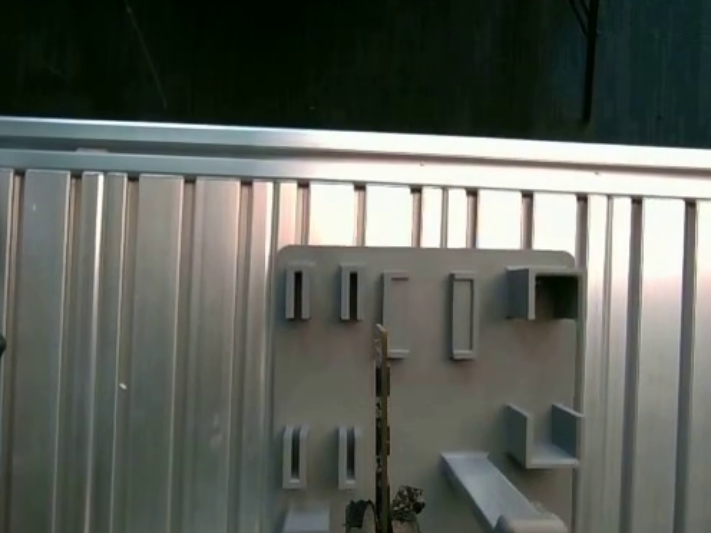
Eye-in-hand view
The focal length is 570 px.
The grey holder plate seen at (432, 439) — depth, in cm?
38.7cm.
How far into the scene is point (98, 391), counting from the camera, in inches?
15.1in.
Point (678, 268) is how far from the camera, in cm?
40.9cm.
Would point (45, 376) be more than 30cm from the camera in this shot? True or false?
True.
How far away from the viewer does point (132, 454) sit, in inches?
15.1in.
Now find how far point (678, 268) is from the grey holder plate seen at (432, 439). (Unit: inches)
8.5in.
